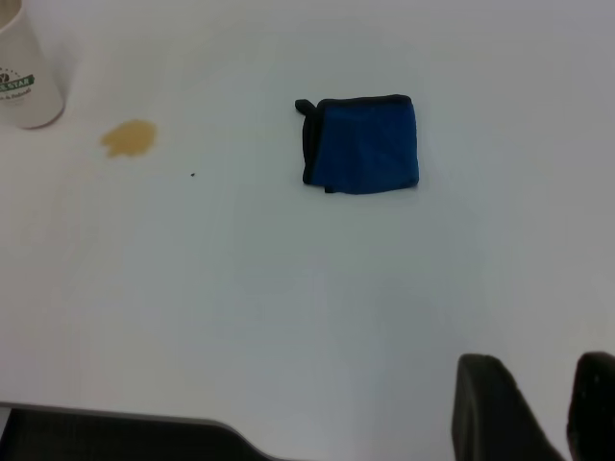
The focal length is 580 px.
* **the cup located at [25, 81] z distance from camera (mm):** 559
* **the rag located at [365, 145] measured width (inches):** 4.5
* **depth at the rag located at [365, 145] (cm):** 58.7
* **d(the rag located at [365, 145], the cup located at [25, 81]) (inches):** 13.1
